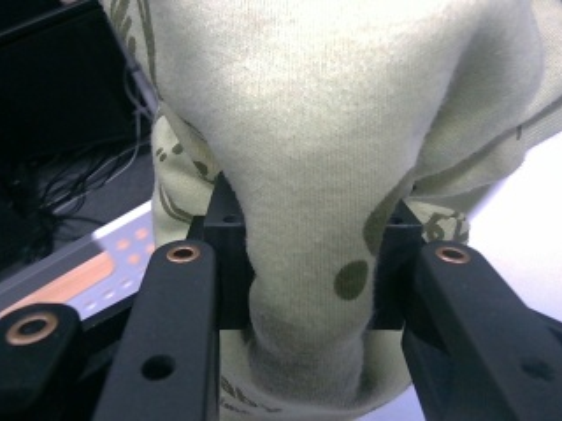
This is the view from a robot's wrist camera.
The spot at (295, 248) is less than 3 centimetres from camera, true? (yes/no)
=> No
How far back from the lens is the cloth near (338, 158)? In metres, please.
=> 0.06 metres
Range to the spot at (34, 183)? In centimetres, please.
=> 164 centimetres
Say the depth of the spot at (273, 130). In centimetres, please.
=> 6 centimetres
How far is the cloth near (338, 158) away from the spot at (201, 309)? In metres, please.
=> 0.03 metres
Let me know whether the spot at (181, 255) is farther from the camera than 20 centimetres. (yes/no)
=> No
